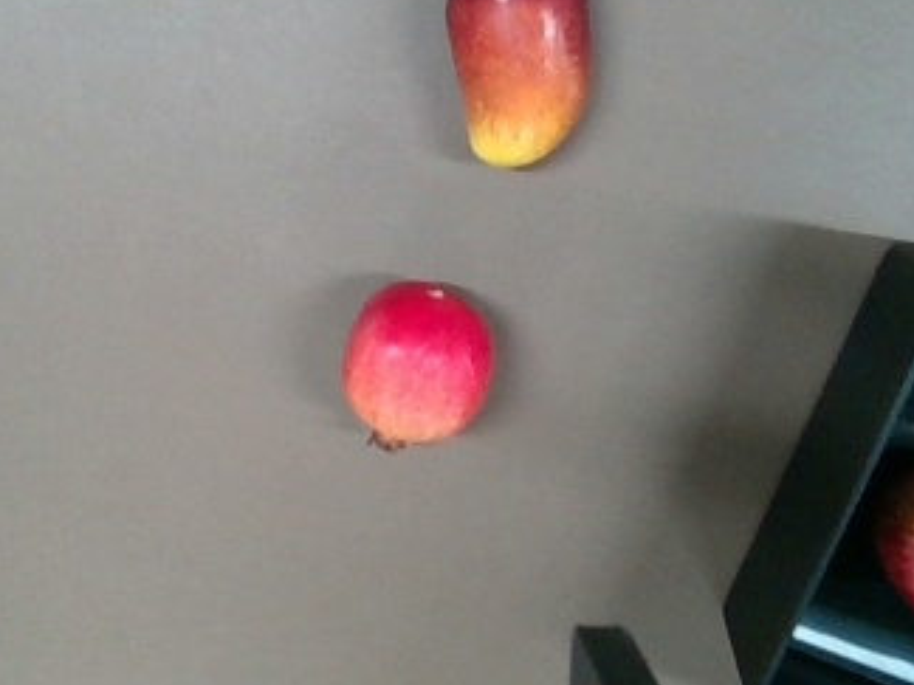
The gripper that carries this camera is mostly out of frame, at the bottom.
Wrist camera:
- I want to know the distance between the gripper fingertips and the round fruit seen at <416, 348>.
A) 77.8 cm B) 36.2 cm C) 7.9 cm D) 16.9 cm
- B
